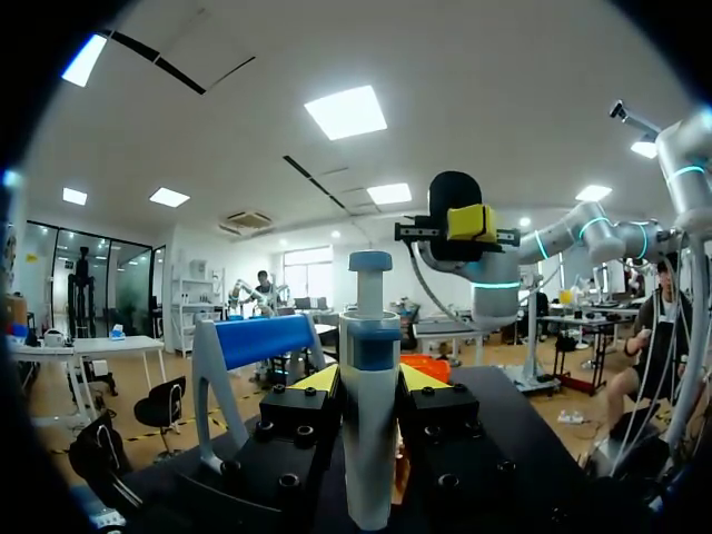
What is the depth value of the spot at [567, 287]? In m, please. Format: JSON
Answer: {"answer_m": 4.4}
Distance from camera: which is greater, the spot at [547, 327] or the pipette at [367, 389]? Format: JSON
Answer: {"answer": "spot at [547, 327]"}
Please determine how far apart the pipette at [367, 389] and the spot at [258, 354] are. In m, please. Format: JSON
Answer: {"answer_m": 0.3}
